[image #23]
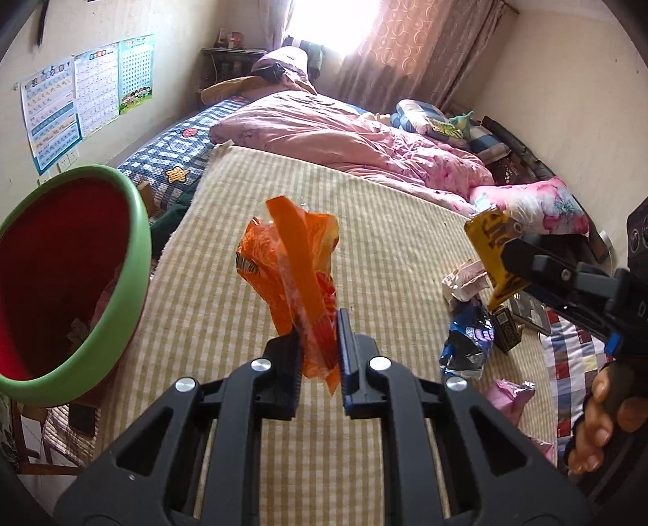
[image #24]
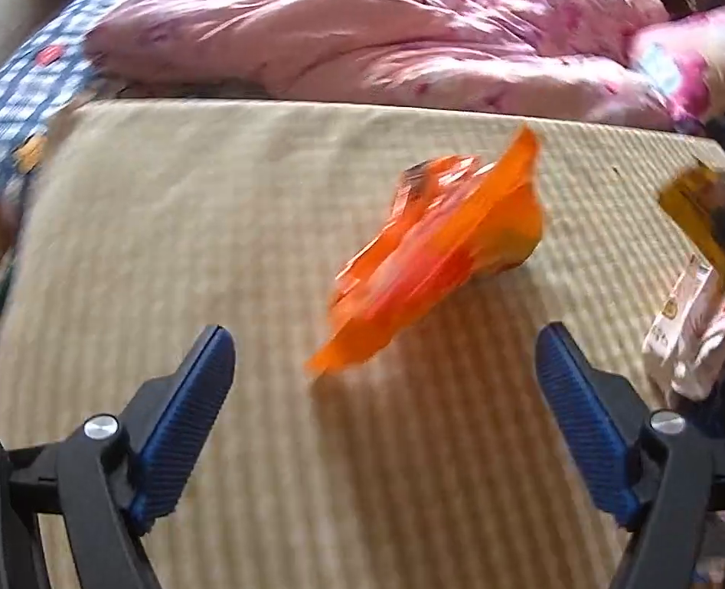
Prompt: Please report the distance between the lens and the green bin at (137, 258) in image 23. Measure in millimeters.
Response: Around 147 mm

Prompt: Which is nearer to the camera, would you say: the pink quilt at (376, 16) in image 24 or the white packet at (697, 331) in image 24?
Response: The white packet

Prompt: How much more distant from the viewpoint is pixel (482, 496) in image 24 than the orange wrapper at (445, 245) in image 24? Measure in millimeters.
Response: Around 31 mm

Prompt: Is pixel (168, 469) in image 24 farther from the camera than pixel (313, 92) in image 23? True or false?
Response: False

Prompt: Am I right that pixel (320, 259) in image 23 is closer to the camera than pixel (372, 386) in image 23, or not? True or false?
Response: False

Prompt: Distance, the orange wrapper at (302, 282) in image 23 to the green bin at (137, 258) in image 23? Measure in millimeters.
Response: Around 139 mm

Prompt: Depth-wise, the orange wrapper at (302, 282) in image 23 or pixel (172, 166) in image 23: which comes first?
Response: The orange wrapper at (302, 282) in image 23

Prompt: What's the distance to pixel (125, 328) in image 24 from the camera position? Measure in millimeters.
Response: Around 187 mm

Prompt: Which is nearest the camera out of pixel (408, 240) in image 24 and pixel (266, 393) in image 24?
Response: Pixel (408, 240) in image 24

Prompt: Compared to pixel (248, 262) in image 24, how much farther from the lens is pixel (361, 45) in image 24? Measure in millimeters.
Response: Around 536 mm

